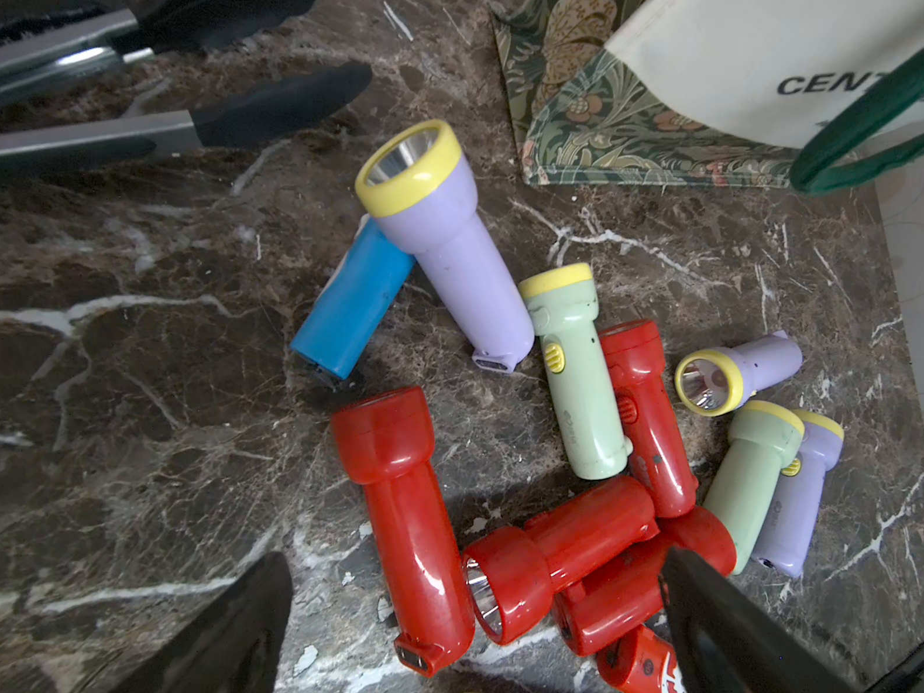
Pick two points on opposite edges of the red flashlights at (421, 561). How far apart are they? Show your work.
Real span: about 11.8 cm
Opposite edges: (374, 399), (451, 663)
Apparent span = sqrt((451 - 374)^2 + (663 - 399)^2) = 275 px
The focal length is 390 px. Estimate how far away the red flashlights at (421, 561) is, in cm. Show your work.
Distance from the camera = focal length * real span / apparent span = 390 * 11.8 / 275 = 16.7 cm
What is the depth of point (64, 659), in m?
0.15
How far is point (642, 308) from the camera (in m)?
0.31
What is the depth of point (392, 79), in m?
0.24
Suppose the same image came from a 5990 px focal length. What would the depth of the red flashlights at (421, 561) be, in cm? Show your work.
Distance from the camera = focal length * real span / apparent span = 5990 * 11.8 / 275 = 257.0 cm
